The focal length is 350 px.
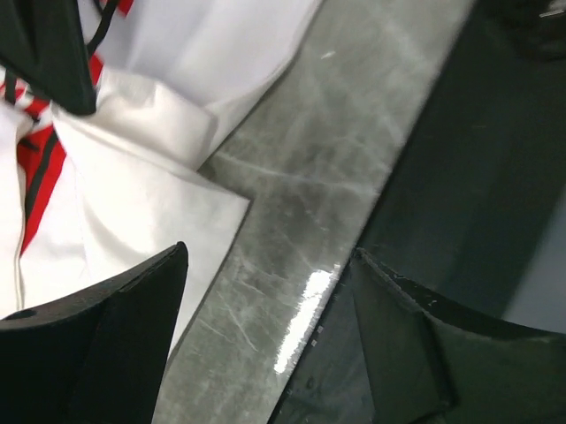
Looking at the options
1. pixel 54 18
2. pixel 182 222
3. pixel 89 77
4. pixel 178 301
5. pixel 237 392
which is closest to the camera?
pixel 178 301

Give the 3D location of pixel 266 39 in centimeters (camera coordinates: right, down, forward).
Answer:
(-1.0, -12.1, 23.9)

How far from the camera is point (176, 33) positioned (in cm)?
23.8

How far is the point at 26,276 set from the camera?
9.76 inches

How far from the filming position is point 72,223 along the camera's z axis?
0.246m

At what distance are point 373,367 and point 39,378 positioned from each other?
0.091 m

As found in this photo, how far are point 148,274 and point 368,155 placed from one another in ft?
0.591

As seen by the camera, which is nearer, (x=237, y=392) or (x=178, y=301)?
(x=178, y=301)

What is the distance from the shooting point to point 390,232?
0.245 meters

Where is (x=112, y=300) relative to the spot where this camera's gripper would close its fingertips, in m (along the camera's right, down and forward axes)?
(-0.037, 0.004, -0.063)

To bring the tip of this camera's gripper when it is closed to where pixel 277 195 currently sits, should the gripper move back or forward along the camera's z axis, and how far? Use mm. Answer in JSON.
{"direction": "forward", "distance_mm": 96}

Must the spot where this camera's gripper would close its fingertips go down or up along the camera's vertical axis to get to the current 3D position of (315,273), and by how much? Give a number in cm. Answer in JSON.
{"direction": "down", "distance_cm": 2.5}

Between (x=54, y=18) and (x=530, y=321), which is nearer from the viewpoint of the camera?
(x=54, y=18)

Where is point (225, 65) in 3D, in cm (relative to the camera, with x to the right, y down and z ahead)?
(-3.9, -10.3, 23.9)

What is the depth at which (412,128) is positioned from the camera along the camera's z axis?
24.2 cm

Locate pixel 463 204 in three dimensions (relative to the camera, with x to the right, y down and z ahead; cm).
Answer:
(12.8, -0.7, 24.2)

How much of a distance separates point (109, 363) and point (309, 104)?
0.669 feet

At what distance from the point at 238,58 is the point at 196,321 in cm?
19.0

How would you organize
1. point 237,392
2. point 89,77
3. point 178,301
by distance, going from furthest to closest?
point 237,392 → point 89,77 → point 178,301

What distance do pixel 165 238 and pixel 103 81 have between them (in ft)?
0.333

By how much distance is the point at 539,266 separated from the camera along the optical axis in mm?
245

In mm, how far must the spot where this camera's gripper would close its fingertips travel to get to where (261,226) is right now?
99

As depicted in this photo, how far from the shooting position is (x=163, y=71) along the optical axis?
23.9cm

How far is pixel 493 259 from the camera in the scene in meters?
0.243

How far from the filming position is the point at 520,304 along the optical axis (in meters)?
0.246

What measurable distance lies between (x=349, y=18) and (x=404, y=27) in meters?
0.039

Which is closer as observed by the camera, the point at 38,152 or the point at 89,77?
the point at 89,77
